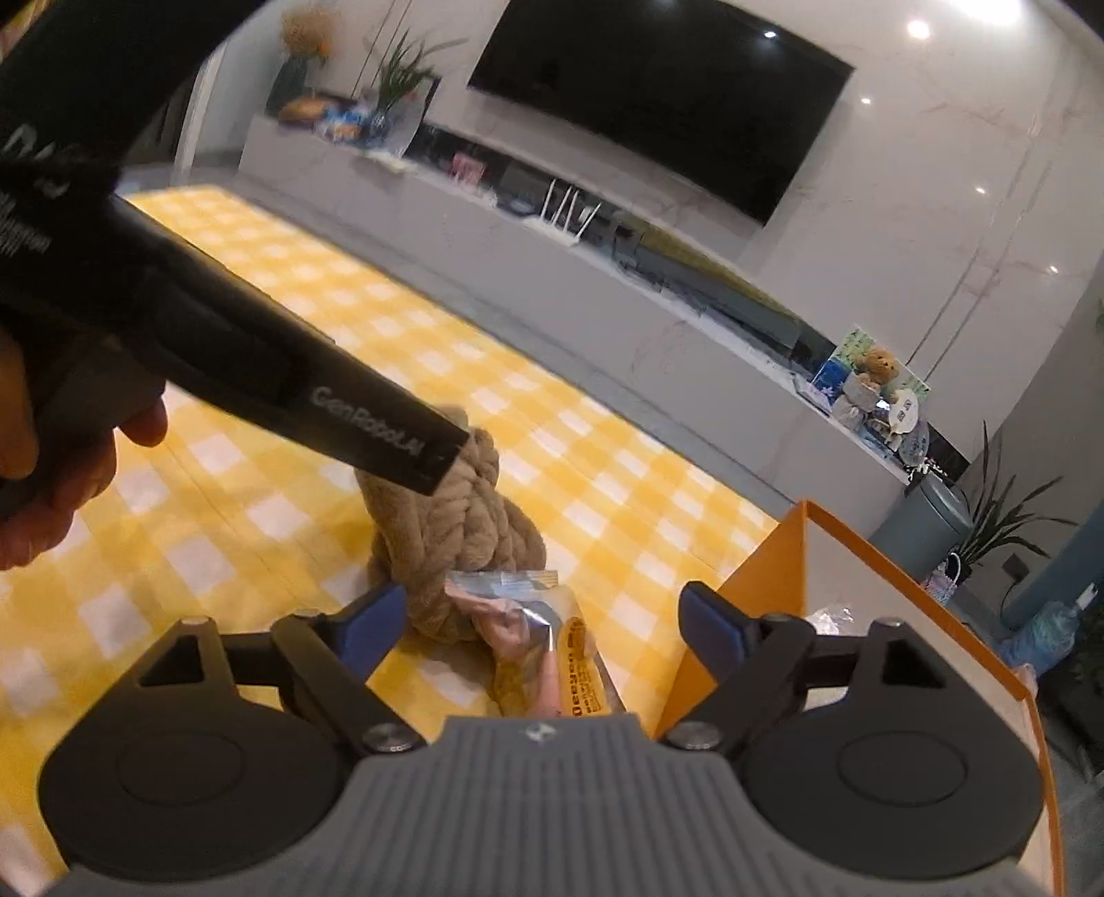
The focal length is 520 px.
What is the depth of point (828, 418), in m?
1.445
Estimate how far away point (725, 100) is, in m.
1.242
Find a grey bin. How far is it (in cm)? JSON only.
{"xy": [929, 521], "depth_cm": 119.1}
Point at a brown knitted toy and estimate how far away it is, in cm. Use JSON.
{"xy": [466, 528], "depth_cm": 23.0}
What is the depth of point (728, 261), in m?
1.561
